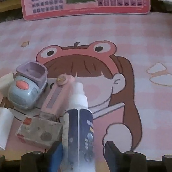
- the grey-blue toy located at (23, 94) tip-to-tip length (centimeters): 6.5
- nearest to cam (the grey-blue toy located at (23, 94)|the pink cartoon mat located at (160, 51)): grey-blue toy
